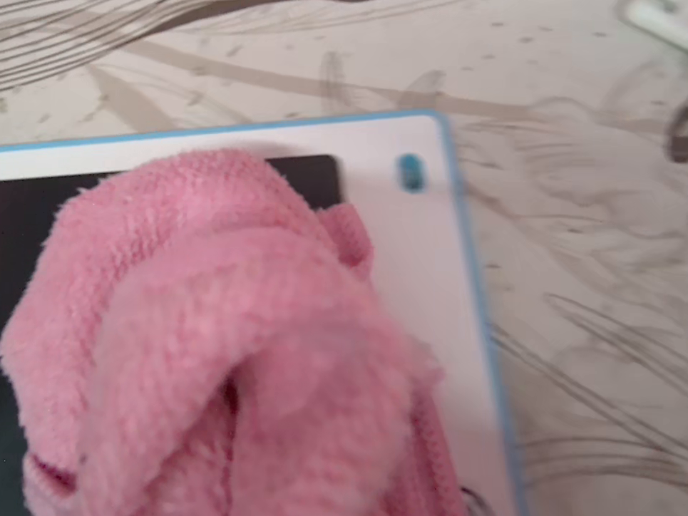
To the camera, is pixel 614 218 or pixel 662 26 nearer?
pixel 614 218

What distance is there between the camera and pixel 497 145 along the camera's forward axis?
14.5cm

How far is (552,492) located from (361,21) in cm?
12.7

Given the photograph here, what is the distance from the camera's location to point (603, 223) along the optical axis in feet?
0.463

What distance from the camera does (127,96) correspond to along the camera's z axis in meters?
0.137

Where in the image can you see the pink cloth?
[211,393]

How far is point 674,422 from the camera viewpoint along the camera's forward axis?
0.418ft

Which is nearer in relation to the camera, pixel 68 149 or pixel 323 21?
pixel 68 149

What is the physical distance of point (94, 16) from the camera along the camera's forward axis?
145 mm

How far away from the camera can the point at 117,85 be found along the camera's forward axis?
0.452 ft

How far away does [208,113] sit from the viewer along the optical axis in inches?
5.44

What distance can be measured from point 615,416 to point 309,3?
0.132 meters

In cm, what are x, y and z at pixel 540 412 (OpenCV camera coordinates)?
(4.1, 3.2, 12.4)

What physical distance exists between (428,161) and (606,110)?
5.0 centimetres

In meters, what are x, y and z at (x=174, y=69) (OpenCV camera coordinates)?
(-0.053, -0.056, 0.142)

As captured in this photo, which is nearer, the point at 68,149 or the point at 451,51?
the point at 68,149

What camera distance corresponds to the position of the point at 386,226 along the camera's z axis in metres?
0.133

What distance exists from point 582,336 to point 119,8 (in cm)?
16.1
